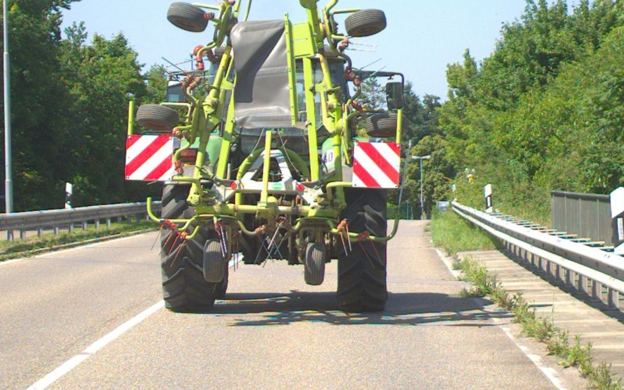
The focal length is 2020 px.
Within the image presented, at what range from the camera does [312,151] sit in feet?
67.3

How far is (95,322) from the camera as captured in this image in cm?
1961

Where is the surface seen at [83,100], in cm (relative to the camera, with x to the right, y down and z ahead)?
(-865, -353, 7668)

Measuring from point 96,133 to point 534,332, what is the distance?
2282 inches

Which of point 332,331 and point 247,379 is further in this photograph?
point 332,331

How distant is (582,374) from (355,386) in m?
1.81

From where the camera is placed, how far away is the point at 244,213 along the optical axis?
18633 millimetres

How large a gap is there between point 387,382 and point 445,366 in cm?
120

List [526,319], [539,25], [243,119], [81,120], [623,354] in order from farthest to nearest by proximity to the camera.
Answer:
[81,120] → [539,25] → [526,319] → [243,119] → [623,354]

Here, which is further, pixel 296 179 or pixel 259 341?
pixel 296 179

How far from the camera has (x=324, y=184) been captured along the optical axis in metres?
19.6

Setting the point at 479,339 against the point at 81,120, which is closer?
the point at 479,339

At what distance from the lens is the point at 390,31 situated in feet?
63.0

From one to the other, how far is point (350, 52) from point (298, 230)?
228cm

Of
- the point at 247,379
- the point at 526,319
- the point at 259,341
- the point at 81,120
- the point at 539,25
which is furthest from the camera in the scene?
the point at 81,120

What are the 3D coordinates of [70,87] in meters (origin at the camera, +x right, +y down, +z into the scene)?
(-8.45, -3.73, 70.88)

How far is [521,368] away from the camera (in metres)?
15.3

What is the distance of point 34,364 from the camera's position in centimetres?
1551

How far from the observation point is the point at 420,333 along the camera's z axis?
18.4 metres

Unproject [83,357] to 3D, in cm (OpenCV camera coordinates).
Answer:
(-181, 128, 1612)

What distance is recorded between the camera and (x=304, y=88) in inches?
709

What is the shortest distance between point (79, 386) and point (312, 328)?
5207 mm

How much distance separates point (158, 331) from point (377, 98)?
9.71 ft
